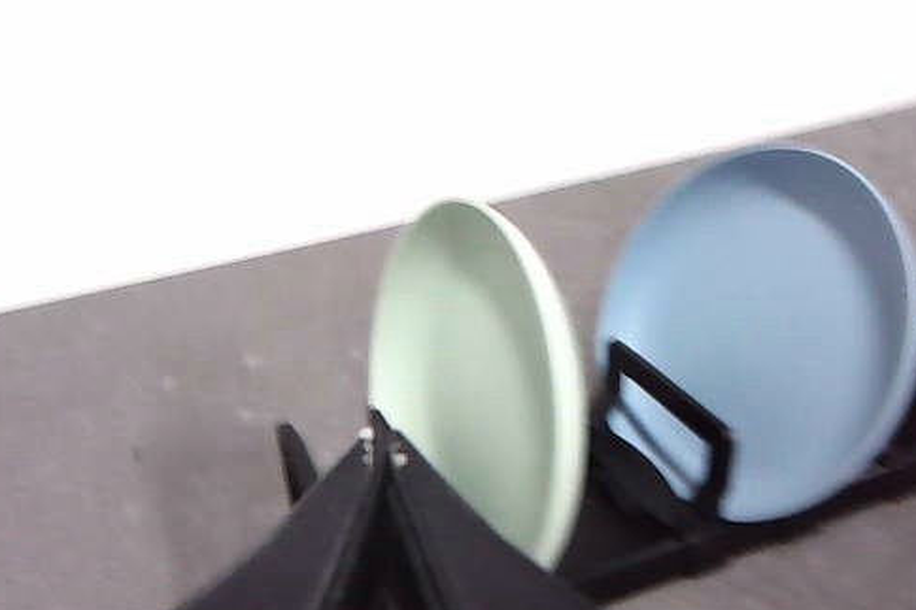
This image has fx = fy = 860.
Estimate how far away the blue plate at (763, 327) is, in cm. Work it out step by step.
True size ≈ 18.3 cm
Opposite edges: (672, 191), (877, 456)
Apparent size = √((877 − 672)² + (456 − 191)²) = 335 px
Distance = focal length × true size ÷ apparent size = 860 × 18.3 ÷ 335 = 47.0 cm
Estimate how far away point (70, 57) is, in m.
0.72
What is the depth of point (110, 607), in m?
0.46
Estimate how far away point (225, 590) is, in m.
0.09
